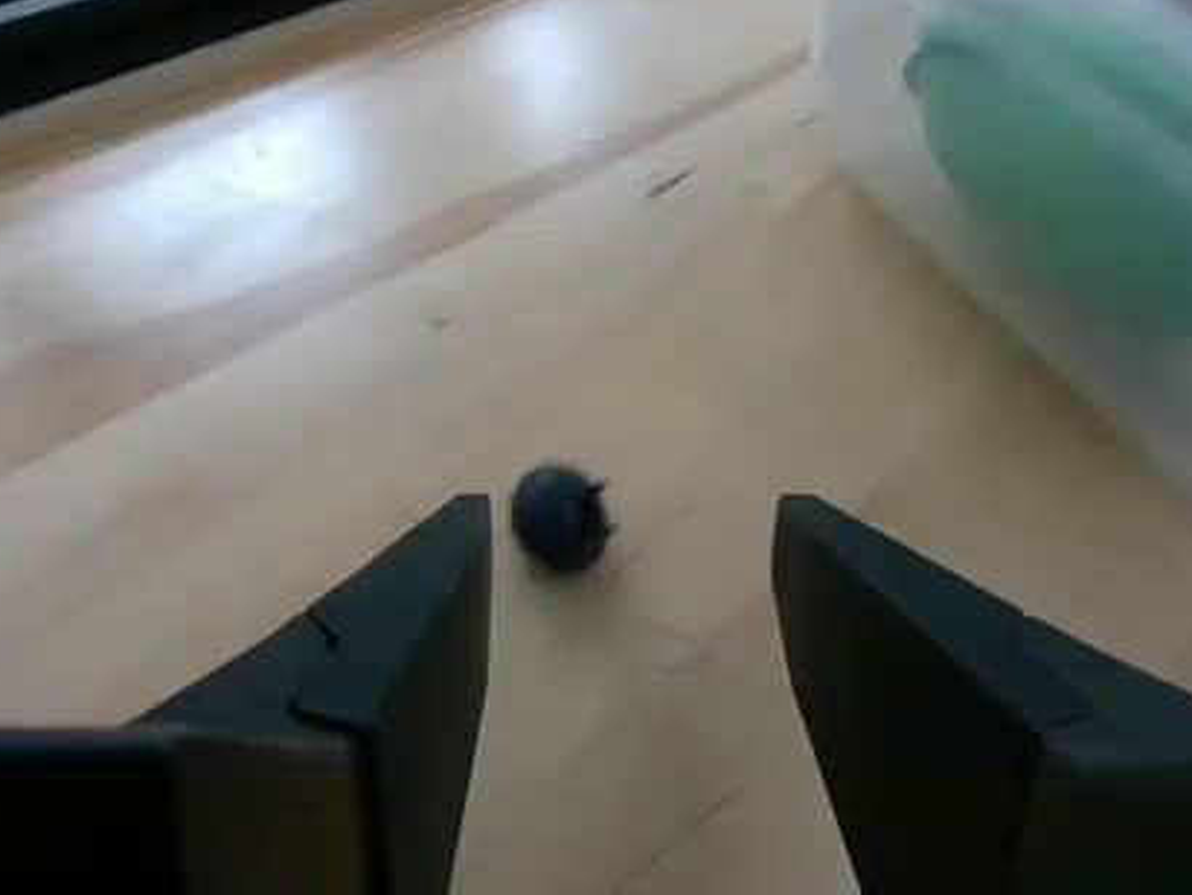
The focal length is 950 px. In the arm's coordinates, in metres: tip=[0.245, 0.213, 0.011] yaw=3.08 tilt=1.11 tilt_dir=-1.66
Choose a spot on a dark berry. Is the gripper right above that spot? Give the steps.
Dark berry: pixel (559, 515)
Where the gripper would land: (628, 665)
Gap right in the picture ~ -0.010 m
Gap up in the picture ~ 0.019 m
Picture right, in the arm's axes = (cos(yaw), sin(yaw)) = (cos(3.08), sin(3.08)) = (-0.998, 0.062)
Picture up, in the arm's axes = (-sin(yaw), cos(yaw)) = (-0.062, -0.998)
Move = gap right * picture right + gap up * picture up = -0.010 * (-0.998, 0.062) + 0.019 * (-0.062, -0.998) = (0.009, -0.020) m
Target = tip + move = (0.245, 0.213) + (0.009, -0.020) = (0.254, 0.193) m
Distance to move = sqrt(0.009**2 + (-0.020)**2) = 0.022 m
Lined up (within 0.02 m)? 0.022 >= 0.02, so no
